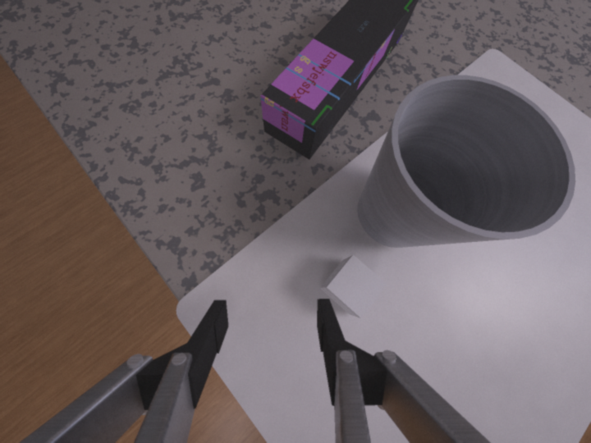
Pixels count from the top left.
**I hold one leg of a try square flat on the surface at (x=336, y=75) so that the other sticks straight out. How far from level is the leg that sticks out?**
90°

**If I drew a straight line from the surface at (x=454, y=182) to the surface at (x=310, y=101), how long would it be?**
12.5 cm

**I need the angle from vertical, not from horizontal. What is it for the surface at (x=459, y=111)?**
8°

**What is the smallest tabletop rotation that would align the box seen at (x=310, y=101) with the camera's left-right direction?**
56°

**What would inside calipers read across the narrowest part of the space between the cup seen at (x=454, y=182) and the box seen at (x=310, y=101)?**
5.0 cm

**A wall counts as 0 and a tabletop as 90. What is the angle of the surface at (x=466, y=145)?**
8°

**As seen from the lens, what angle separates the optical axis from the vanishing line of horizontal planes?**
73°

